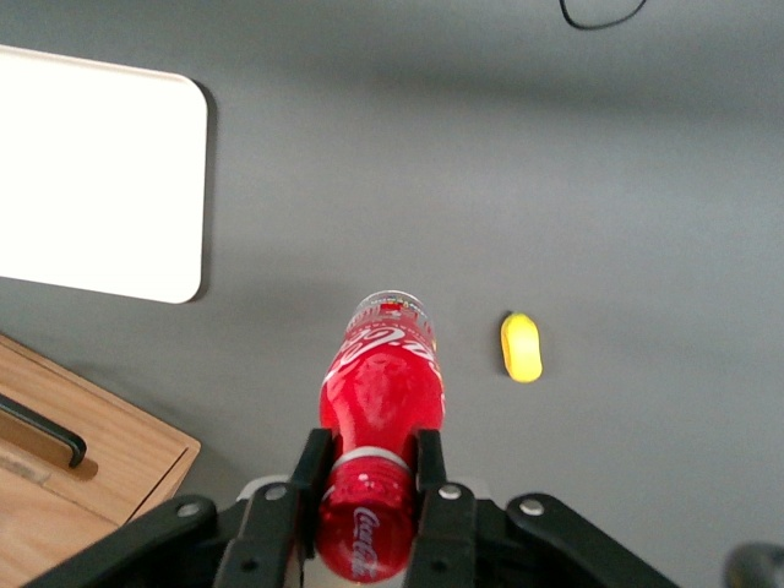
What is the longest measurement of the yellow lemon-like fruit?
82 mm.
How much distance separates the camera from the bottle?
165 mm.
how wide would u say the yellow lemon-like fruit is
41 mm.
